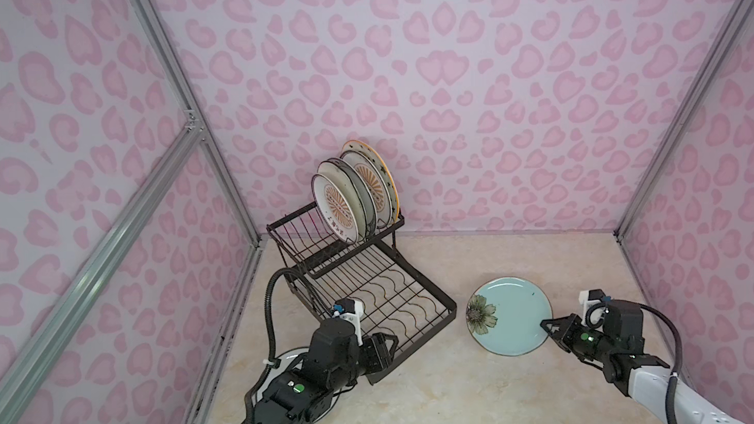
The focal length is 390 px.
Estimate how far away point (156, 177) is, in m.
0.795
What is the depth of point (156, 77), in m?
0.834
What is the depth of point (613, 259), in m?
1.170
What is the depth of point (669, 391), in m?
0.532
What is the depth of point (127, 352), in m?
0.753
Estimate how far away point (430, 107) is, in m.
0.957
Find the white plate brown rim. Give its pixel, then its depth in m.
(339, 181), 0.868 m
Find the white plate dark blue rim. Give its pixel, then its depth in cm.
(361, 186), 82.8 cm
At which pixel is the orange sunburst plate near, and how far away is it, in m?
(329, 205), 0.949 m
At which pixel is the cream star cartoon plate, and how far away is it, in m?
(348, 146), 0.902 m
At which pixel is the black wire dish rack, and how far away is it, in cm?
(392, 296), 105.3 cm
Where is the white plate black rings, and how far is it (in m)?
(255, 392), 0.603 m
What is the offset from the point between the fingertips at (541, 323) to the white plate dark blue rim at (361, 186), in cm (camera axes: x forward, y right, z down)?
-5.6, -40.4, -30.2
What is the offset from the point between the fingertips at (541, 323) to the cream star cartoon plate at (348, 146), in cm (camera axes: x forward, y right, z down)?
1.8, -44.5, -41.1
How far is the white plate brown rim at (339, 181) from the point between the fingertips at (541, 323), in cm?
56.1
